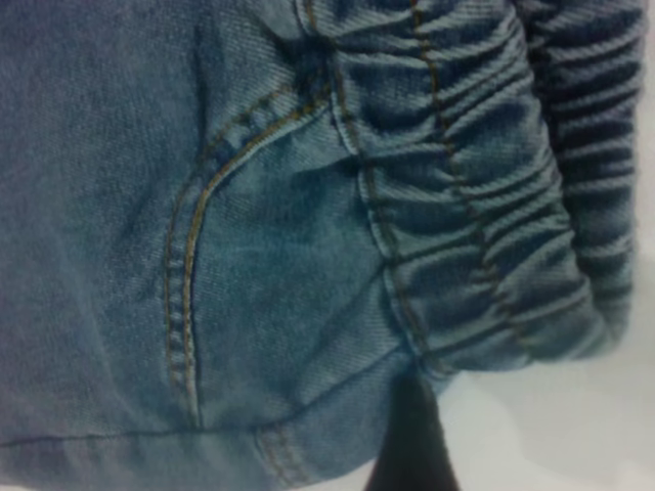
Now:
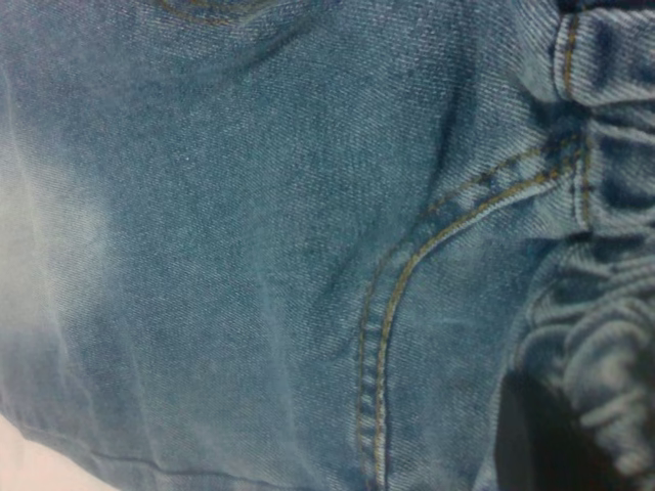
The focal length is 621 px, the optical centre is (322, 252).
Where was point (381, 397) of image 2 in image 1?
[188, 331]
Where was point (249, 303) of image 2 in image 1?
[47, 262]
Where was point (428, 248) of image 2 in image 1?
[215, 182]
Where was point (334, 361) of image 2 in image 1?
[140, 304]
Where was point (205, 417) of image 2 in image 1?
[21, 385]
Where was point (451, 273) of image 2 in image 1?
[235, 202]
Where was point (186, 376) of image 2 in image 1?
out of view
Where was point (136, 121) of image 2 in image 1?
out of view
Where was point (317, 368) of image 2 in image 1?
[125, 314]
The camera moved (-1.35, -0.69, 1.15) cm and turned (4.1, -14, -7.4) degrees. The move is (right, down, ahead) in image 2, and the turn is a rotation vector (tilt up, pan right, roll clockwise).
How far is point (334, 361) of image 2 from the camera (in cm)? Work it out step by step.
In image 1: (140, 304)
Lens distortion: small
With the camera's turn undone = (140, 304) rotated by (-4.1, 14, 7.4) degrees = (288, 333)
Disparity in x = 288 - 334 = -46 px
Pixels from centre = 288 - 322 = -34 px
Depth = (focal length * move right - pixels from centre * move ahead) / disparity = (621 * (-1.35) - (-34) * 1.15) / (-46) = (-838.35 - (-39.1)) / (-46) = -799.25 / (-46) = 17.4 cm
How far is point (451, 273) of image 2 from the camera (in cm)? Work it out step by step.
In image 1: (235, 202)
Lens distortion: small
With the camera's turn undone = (235, 202) rotated by (-4.1, 14, 7.4) degrees = (391, 246)
Disparity in x = 391 - 451 = -60 px
Pixels from centre = 391 - 322 = 69 px
Depth = (focal length * move right - pixels from centre * move ahead) / disparity = (621 * (-1.35) - 69 * 1.15) / (-60) = (-838.35 - 79.35) / (-60) = -917.7 / (-60) = 15.3 cm
